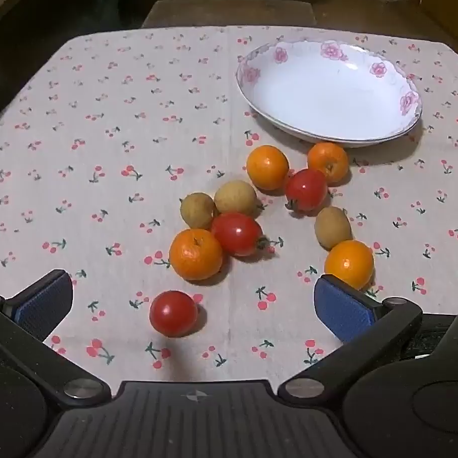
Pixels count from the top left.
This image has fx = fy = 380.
Of the two, the cherry-print cloth and the tomato near x=173, y=310, which is closest to the camera?
Options: the tomato | the cherry-print cloth
the tomato
Estimate the camera's range to the white flowered plate.
Options: 66.9 centimetres | 11.5 centimetres | 37.2 centimetres | 20.7 centimetres
37.2 centimetres
6 centimetres: is the tomato near x=173, y=310 wider than that?
Options: Yes | No
No
Say how far the white flowered plate near x=338, y=92 is from the cherry-print cloth near x=131, y=122.
Options: 32.1 centimetres | 14.8 centimetres | 47.4 centimetres | 21.8 centimetres
21.8 centimetres
